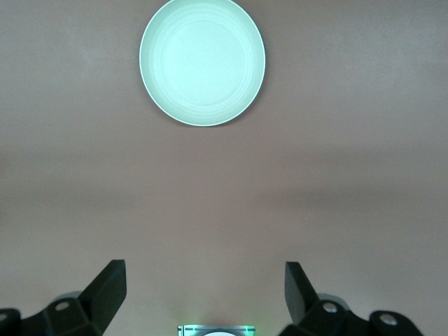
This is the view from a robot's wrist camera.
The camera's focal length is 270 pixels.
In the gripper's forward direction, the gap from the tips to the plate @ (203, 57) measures 0.369m.
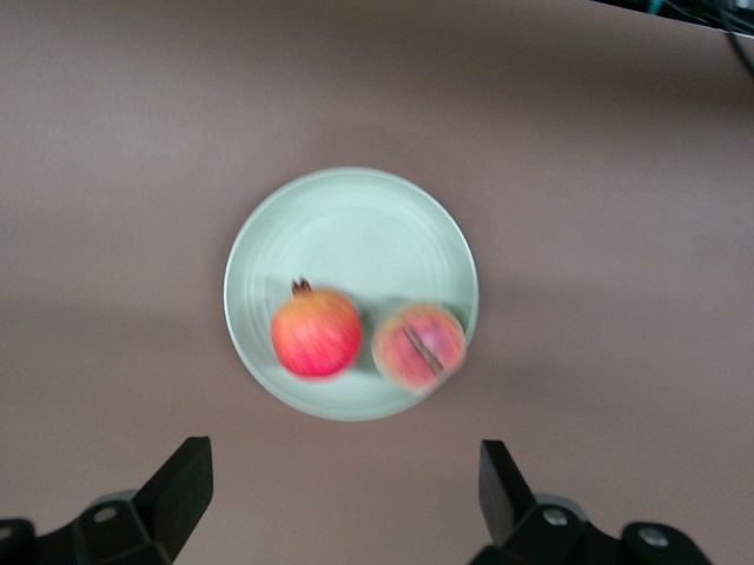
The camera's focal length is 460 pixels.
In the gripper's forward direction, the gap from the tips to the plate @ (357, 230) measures 0.269m.
